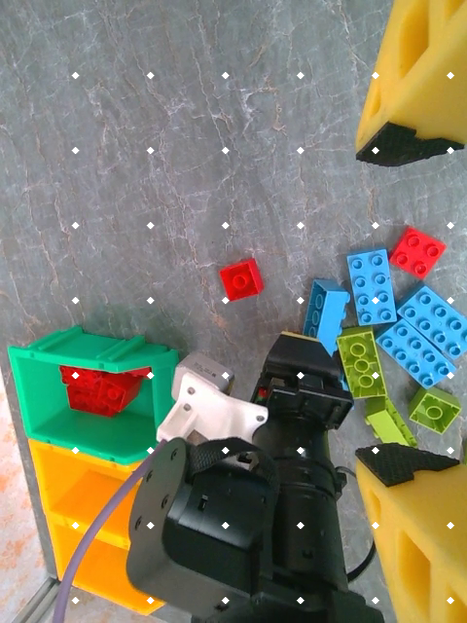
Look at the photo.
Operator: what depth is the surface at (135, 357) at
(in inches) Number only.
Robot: 15.2
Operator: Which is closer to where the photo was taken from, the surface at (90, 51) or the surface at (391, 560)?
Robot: surface at (391, 560)
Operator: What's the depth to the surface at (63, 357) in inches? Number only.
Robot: 15.3
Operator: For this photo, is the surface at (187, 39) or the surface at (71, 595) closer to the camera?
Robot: surface at (187, 39)
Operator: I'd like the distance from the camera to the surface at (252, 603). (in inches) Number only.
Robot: 6.9
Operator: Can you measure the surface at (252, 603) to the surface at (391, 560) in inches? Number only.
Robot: 5.5
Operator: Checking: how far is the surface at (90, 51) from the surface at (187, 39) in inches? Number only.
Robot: 4.0
